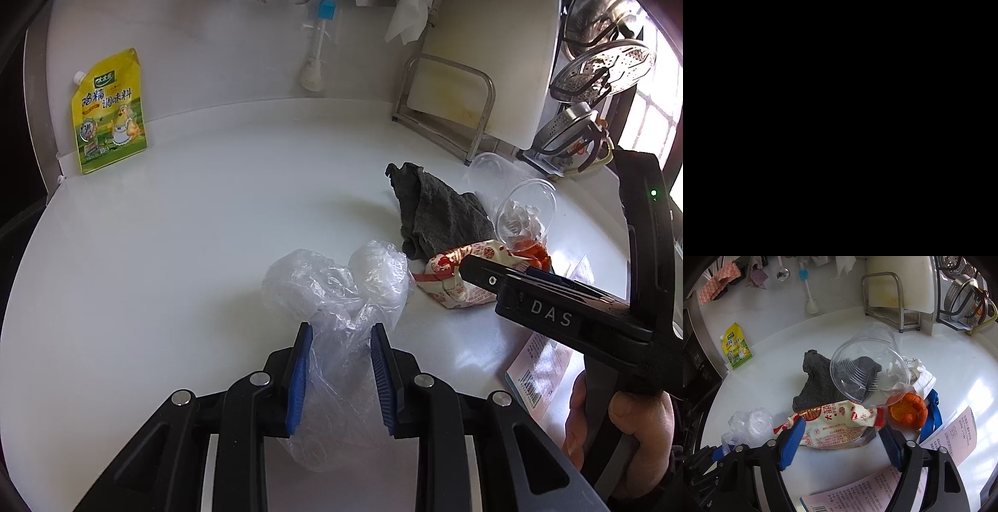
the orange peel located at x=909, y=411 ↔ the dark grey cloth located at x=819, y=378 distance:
11.1 centimetres
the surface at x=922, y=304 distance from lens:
15.7 centimetres
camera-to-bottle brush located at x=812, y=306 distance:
34.1 centimetres
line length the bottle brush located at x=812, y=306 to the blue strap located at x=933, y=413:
44.6 centimetres
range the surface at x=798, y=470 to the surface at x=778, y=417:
8.6 centimetres
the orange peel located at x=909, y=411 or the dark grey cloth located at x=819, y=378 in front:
The orange peel
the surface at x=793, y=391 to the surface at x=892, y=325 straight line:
31.0 centimetres
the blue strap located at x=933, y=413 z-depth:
10.8 centimetres
